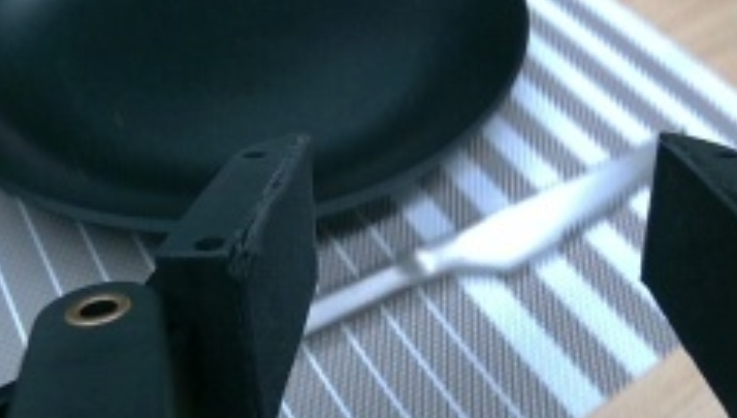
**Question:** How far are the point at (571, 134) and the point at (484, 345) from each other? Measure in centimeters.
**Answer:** Around 9.4 cm, point to point.

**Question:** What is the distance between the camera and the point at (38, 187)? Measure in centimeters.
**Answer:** I'd say 20.4 cm.

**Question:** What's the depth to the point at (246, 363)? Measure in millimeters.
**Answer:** 80 mm, roughly.

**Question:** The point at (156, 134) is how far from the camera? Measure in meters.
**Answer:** It's roughly 0.237 m from the lens.

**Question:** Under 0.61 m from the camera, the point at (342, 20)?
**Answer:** yes

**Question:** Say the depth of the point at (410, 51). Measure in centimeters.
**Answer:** It's roughly 26.2 cm from the lens.

